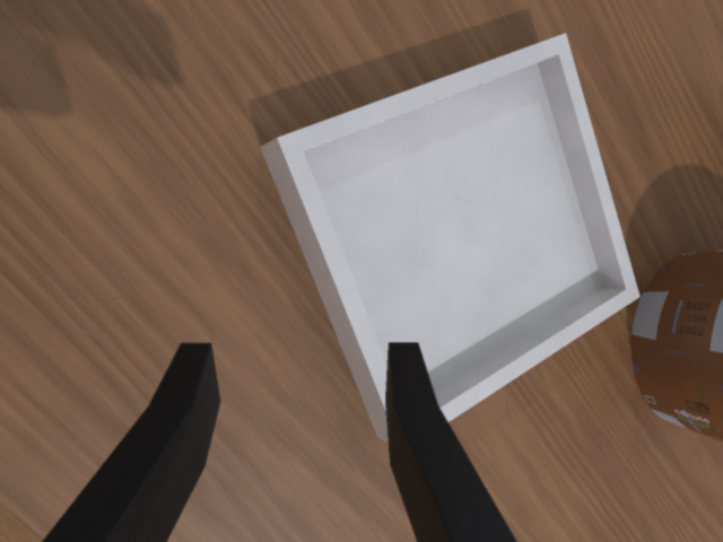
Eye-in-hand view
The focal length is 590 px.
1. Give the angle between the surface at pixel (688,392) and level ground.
87°
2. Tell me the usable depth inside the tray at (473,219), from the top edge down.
1.6 cm
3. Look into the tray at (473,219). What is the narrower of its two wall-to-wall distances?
13.3 cm
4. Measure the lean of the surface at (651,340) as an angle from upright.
5°
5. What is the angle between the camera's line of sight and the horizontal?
64°
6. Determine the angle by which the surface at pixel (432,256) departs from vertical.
90°
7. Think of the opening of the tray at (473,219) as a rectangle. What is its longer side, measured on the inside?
15.1 cm
